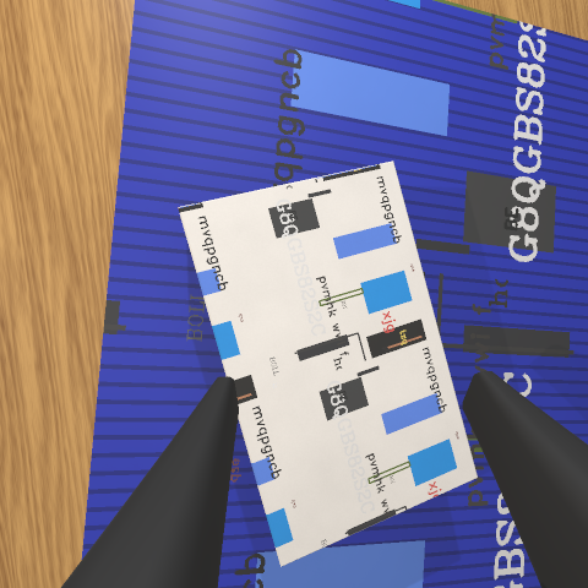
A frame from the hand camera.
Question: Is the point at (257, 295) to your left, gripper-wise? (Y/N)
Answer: Y

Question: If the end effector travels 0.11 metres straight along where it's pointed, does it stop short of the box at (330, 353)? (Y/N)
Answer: N

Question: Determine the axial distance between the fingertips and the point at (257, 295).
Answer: about 0.074 metres

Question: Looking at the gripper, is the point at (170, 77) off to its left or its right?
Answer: left

